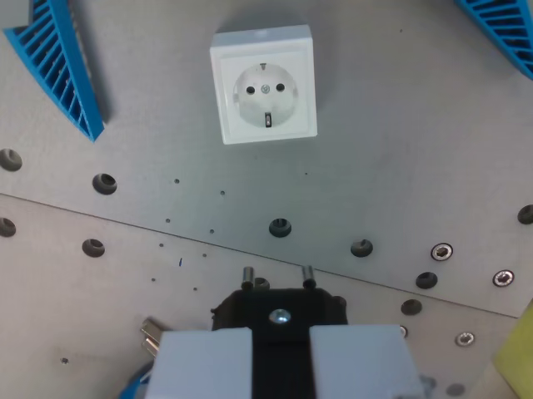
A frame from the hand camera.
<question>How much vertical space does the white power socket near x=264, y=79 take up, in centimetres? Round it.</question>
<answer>5 cm.</answer>
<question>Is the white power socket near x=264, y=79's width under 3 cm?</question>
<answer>No.</answer>
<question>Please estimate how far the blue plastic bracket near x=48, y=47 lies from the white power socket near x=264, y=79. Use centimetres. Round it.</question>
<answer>14 cm.</answer>
